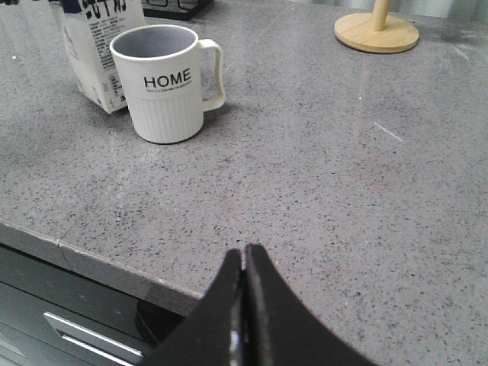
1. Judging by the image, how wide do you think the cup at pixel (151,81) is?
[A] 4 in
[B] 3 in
A
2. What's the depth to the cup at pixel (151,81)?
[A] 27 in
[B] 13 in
B
